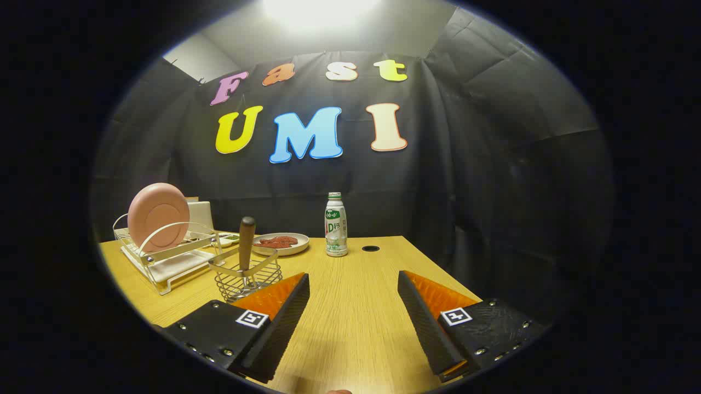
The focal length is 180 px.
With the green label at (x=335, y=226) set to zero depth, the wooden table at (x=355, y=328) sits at -302 millimeters.
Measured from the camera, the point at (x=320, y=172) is 763 millimeters away.
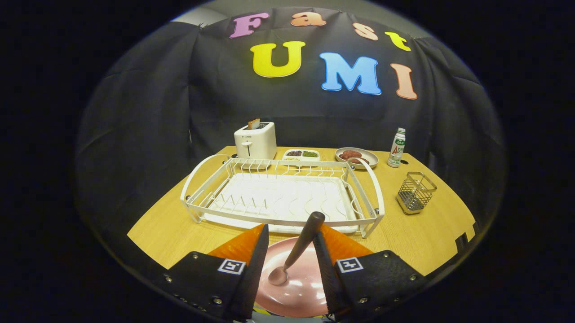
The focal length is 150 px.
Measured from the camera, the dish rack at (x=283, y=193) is 416 millimeters away.
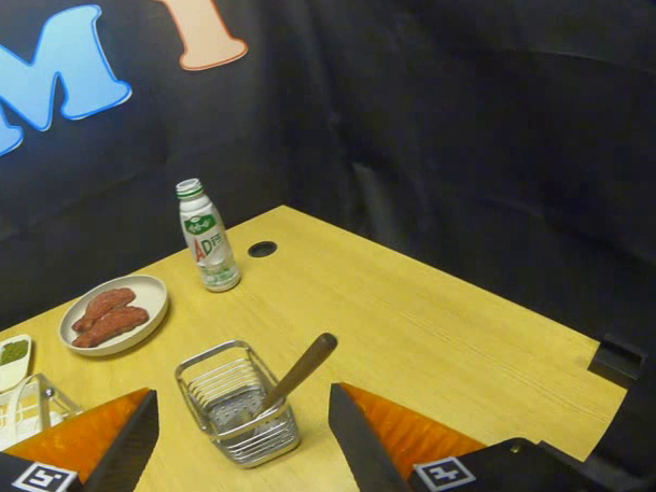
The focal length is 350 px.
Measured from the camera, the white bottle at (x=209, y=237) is 489 millimeters away.
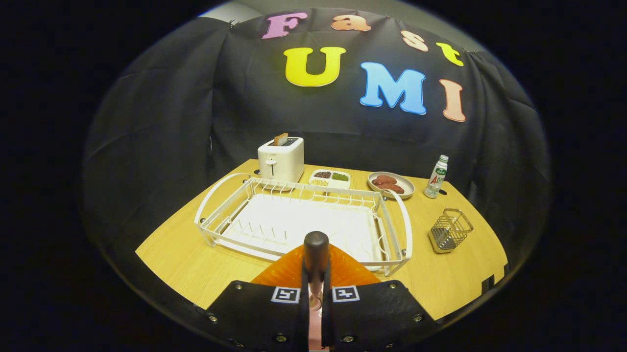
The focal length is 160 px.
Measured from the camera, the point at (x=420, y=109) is 637 millimeters away.
